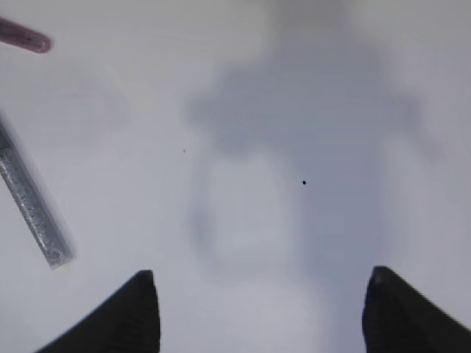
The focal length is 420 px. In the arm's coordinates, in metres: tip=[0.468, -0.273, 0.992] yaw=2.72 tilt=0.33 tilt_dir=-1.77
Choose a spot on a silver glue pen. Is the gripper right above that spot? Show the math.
Silver glue pen: pixel (45, 231)
Where the gripper would land: (273, 195)
Gap right in the picture ~ -0.170 m
Gap up in the picture ~ -0.026 m
Picture right, in the arm's axes = (cos(yaw), sin(yaw)) = (cos(2.72), sin(2.72)) = (-0.912, 0.409)
Picture up, in the arm's axes = (-sin(yaw), cos(yaw)) = (-0.409, -0.912)
Move = gap right * picture right + gap up * picture up = -0.170 * (-0.912, 0.409) + (-0.026) * (-0.409, -0.912) = (0.166, -0.046) m
Target = tip + move = (0.468, -0.273) + (0.166, -0.046) = (0.634, -0.319) m
Distance to move = sqrt(0.166**2 + (-0.046)**2) = 0.172 m
Lined up (within 0.02 m)? 0.172 >= 0.02, so no
